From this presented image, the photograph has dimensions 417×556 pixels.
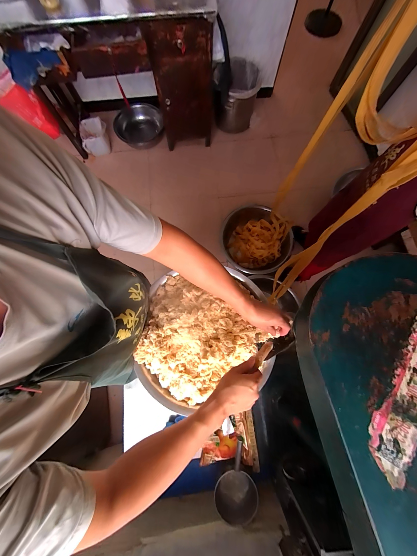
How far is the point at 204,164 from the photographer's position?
1.74 meters

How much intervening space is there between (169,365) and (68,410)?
0.992ft

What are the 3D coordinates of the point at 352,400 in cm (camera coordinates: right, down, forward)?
(22.1, 18.8, 29.0)

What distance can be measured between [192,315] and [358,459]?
0.41 meters

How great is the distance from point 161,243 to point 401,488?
20.38 inches

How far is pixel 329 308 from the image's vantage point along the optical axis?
0.33 meters

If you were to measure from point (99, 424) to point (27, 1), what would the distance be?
225.9cm

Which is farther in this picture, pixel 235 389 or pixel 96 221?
pixel 235 389

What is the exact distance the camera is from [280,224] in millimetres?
1436

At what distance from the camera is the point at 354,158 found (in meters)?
1.61

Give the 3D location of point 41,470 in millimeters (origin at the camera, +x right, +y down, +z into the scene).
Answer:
(-198, 228, 225)

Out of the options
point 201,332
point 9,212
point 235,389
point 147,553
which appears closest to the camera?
point 9,212

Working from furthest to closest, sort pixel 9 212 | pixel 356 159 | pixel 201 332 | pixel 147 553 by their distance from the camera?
pixel 356 159, pixel 147 553, pixel 201 332, pixel 9 212

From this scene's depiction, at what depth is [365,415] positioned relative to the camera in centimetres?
28.4

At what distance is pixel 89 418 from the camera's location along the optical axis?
0.90 m

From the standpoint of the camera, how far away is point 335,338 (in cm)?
31.4

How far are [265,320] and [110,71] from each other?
62.34 inches

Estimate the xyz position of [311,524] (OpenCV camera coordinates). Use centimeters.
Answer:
(21.6, 51.6, 39.6)

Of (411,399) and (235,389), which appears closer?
(411,399)

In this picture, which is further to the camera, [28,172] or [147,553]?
[147,553]

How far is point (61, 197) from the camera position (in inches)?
8.47

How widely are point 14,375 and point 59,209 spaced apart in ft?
0.60

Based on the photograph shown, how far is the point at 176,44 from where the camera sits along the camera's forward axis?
1.11 metres
